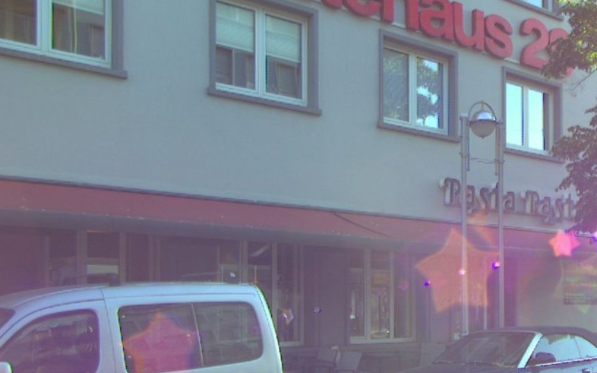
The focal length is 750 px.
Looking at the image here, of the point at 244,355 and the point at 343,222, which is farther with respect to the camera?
the point at 343,222

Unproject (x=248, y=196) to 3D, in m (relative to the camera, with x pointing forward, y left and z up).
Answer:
(11.63, 0.76, -0.16)

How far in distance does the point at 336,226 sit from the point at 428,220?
10.4 feet

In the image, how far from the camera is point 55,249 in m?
15.1

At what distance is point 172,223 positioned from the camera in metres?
9.00

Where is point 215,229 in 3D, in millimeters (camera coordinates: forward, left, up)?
(9305, 1016, -511)

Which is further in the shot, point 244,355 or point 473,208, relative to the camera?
point 473,208

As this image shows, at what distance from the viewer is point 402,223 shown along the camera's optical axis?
41.6 ft

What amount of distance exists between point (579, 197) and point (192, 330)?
9651 millimetres

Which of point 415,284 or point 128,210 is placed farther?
point 415,284

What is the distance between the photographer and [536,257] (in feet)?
52.0

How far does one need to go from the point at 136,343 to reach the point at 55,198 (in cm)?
252

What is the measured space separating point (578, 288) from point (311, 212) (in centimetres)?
795

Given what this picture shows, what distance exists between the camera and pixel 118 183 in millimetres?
10480

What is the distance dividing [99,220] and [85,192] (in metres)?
1.35

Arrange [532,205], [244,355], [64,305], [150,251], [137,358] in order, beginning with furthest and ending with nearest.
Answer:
[532,205], [150,251], [137,358], [244,355], [64,305]

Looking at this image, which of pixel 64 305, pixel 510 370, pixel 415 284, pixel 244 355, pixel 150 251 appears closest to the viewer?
pixel 64 305

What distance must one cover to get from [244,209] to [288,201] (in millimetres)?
1469

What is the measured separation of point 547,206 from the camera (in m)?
16.2

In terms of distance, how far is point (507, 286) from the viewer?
50.1 feet

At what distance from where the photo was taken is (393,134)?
1382cm

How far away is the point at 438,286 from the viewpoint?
14.0m

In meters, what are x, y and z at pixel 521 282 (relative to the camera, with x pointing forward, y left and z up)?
(15.49, -4.72, -1.94)
